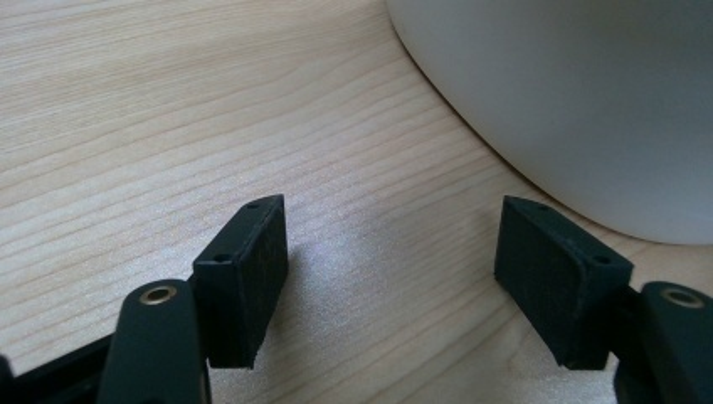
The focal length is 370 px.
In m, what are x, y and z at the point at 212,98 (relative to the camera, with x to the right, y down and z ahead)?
(-0.056, -0.040, 0.140)

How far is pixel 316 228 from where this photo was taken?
11.3cm

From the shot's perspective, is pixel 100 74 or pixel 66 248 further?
pixel 100 74

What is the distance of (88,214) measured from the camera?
11.5 centimetres

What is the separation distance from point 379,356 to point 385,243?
0.105ft

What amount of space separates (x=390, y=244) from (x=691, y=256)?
0.091 m

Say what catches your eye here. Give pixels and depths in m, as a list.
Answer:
- wooden worktop [126,127]: 0.133 m

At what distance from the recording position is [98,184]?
12.0cm

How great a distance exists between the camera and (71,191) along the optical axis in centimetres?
11.9

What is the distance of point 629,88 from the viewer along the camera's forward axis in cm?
7.7

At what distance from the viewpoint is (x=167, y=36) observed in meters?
0.159

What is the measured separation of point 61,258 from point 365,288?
3.57 inches

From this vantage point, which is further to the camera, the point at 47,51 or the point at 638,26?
the point at 47,51

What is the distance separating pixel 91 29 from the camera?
0.161 metres

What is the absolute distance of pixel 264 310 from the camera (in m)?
0.077

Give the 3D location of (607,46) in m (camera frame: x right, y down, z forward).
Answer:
(0.053, -0.033, 0.076)

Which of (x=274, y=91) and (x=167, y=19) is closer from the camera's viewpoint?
(x=274, y=91)

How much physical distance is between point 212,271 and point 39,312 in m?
0.072
